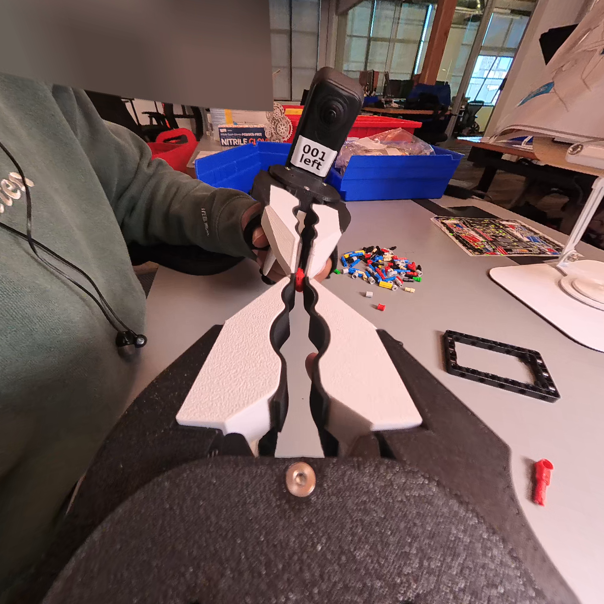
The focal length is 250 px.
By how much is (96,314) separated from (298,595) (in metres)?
0.23

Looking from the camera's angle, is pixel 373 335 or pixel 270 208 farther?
pixel 270 208

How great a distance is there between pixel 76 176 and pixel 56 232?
0.287ft

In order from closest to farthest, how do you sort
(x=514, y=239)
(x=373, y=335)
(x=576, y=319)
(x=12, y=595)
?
1. (x=373, y=335)
2. (x=12, y=595)
3. (x=576, y=319)
4. (x=514, y=239)

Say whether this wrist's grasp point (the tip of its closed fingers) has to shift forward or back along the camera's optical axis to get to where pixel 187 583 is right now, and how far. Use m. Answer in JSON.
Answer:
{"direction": "back", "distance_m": 0.115}

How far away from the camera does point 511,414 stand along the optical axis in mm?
213

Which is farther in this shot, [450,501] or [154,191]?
[154,191]

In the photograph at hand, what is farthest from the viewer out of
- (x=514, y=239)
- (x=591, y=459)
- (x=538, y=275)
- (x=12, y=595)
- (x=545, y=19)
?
(x=545, y=19)

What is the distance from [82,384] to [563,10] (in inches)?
239.57

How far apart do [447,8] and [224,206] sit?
481.4 cm

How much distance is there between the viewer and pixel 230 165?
1.898 feet

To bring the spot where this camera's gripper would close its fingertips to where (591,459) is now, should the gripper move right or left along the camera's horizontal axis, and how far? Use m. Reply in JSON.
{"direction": "right", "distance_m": 0.215}

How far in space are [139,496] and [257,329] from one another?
0.06m

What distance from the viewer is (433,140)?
10.813ft

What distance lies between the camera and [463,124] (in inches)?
188.08

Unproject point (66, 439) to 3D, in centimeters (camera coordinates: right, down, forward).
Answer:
(-15.0, 8.8, 16.2)

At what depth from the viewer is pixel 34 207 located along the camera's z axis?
17.6 cm

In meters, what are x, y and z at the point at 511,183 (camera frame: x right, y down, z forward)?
(2.538, -1.430, 3.067)

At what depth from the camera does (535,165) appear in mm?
1611

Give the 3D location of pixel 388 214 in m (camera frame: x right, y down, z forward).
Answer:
(0.195, -0.198, 0.570)

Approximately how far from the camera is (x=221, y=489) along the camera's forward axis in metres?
0.05

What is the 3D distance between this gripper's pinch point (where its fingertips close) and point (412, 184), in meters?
0.61

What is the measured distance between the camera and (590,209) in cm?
33.5

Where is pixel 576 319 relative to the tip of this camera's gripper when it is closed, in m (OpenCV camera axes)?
(0.329, 0.035, 0.151)

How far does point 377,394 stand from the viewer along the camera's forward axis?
0.231 feet

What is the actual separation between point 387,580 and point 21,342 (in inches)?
7.71

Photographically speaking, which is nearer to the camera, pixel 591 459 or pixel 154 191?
pixel 591 459
